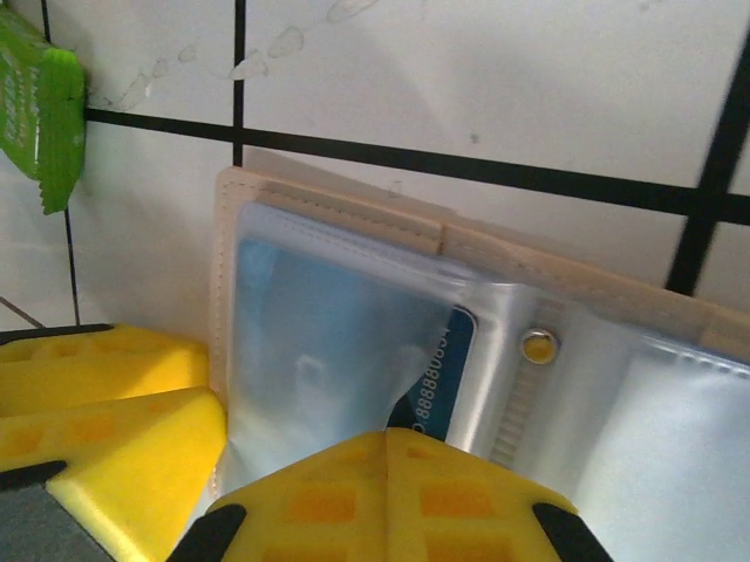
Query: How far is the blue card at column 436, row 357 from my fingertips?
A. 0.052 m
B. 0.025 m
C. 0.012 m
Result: B. 0.025 m
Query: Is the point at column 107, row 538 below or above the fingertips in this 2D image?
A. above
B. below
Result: B. below
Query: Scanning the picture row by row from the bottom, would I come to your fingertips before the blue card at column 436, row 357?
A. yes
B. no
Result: A. yes
